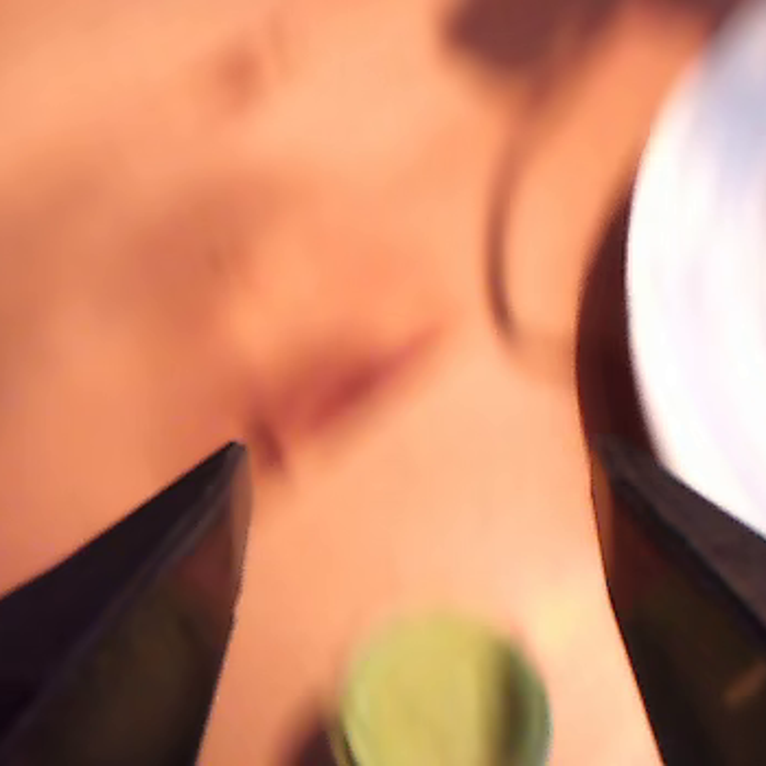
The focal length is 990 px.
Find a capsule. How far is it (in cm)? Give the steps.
Position in the image: (440, 701)
Edge pixels: (340, 690), (546, 690)
Apparent size = 546 - 340 = 206 px
Physical size ≈ 2.7 cm
Distance = focal length * physical size / apparent size = 990 * 2.7 / 206 = 13.0 cm
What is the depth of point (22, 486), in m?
0.181
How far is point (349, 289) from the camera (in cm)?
20.5
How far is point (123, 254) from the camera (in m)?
0.210
